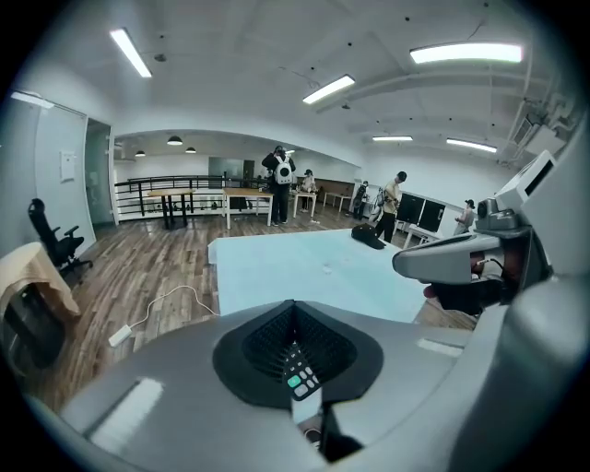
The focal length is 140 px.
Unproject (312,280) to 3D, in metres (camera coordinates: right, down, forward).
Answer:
(0.075, 0.178, 0.501)

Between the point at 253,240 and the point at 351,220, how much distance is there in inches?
186.68

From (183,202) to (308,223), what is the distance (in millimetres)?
2960

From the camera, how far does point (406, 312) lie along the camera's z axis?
369 mm

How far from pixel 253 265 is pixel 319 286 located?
0.27 m

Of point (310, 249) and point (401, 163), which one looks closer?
point (310, 249)

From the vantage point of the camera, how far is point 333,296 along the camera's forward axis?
432 millimetres

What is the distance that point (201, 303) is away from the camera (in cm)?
105.5

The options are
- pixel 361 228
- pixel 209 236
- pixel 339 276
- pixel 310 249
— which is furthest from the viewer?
pixel 209 236

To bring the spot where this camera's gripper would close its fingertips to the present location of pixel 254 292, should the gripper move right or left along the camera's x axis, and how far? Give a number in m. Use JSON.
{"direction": "left", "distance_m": 0.127}

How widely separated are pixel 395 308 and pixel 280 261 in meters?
0.48

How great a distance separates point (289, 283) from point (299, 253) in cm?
24.0

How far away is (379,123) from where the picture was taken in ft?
10.45

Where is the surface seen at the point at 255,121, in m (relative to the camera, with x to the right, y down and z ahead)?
(-0.946, -2.874, 2.928)

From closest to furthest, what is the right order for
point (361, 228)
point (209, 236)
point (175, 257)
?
point (361, 228) → point (175, 257) → point (209, 236)

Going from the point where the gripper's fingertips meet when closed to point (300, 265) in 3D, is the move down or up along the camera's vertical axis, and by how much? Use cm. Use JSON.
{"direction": "down", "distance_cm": 8.7}

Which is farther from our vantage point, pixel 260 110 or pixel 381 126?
pixel 381 126

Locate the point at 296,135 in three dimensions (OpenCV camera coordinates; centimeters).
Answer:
(10.4, -285.1, 358.0)

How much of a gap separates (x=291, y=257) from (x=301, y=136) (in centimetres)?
426.8

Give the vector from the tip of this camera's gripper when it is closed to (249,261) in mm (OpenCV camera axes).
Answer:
(-190, 65, 453)

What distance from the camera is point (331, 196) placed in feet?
22.11

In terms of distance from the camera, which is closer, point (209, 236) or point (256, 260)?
point (256, 260)

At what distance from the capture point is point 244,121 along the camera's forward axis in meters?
2.80

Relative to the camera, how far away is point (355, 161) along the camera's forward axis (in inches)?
194.60

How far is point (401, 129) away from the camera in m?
2.95

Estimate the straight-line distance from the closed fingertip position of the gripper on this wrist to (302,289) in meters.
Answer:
0.37

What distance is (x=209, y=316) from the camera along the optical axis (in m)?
0.96
